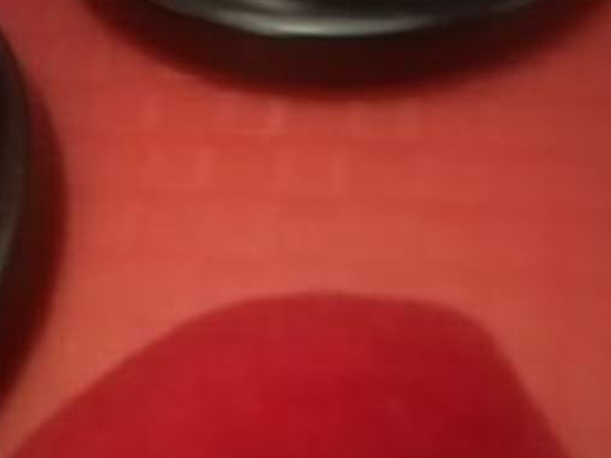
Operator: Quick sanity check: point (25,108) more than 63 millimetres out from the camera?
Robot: Yes.
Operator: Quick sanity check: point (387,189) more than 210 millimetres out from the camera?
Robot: No.
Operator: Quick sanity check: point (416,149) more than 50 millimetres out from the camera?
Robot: Yes.
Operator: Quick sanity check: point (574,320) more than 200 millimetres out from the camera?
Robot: No.
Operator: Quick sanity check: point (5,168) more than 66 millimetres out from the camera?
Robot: Yes.
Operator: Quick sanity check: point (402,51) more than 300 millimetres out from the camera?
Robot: No.
